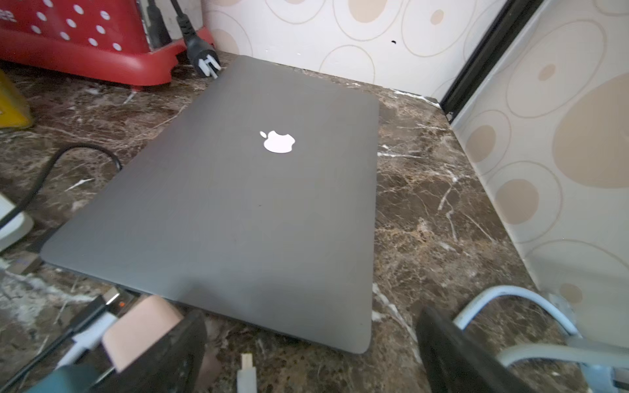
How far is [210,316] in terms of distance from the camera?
0.14 metres

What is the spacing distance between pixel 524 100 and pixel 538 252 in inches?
7.58

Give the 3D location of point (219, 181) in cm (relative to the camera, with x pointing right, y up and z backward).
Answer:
(-8.0, 1.1, -18.8)

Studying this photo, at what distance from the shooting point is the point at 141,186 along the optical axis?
17.2 centimetres

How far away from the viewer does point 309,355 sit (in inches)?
5.56

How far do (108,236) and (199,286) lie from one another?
7.0 cm

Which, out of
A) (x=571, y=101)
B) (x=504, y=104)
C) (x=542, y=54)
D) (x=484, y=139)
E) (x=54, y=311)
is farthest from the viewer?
(x=484, y=139)

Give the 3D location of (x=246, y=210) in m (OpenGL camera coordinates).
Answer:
(-0.054, -0.011, -0.177)

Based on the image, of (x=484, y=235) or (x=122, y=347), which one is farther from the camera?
(x=484, y=235)

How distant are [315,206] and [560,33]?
0.37 m

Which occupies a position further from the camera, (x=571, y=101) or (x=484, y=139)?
(x=484, y=139)

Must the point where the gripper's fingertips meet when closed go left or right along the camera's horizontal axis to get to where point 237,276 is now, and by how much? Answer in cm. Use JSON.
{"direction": "left", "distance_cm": 5.2}

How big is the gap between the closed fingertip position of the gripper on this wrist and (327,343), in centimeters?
5.4

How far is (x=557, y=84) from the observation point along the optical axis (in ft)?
0.88

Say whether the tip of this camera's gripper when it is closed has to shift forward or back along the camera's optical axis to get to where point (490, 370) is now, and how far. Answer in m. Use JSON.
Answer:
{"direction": "back", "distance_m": 0.033}

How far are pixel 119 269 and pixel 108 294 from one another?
1.3 cm

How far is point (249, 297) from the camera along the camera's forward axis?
0.14 meters

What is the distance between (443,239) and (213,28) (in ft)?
1.46

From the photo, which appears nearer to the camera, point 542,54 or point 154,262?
point 154,262

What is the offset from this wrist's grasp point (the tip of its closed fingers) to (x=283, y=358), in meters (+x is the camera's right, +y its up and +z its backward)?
(-0.019, -0.045, -0.043)

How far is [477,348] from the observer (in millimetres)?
72

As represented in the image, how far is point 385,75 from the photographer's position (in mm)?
401

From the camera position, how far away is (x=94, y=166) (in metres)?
0.19

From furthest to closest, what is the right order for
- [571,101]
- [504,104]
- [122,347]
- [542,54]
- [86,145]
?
[504,104], [542,54], [571,101], [86,145], [122,347]

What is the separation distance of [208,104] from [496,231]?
334mm

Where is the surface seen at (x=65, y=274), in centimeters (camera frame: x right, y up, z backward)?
(-16.0, -4.8, -14.2)

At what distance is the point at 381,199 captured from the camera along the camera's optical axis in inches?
8.99
